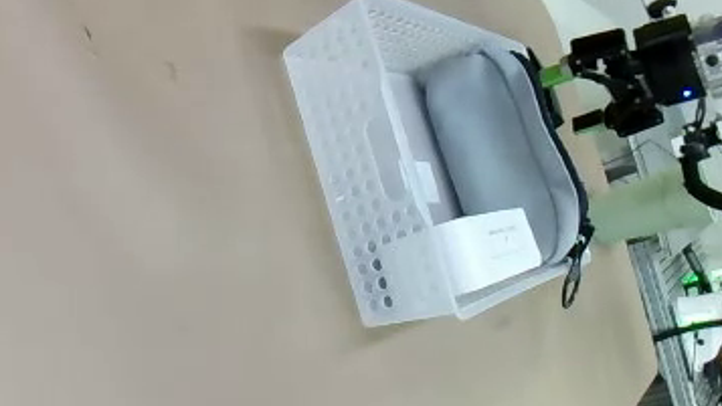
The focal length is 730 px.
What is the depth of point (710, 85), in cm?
67.7
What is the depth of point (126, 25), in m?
0.363
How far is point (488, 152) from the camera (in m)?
0.583
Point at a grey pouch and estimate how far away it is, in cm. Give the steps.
Location: (492, 114)
Endpoints: (460, 201), (570, 158)
Size in pixels = √((570 - 460)² + (201 - 158)²) = 118 px
Real size ≈ 9.7 cm
Depth = focal length × real size / size in pixels = 730 × 9.7 / 118 = 60.0 cm
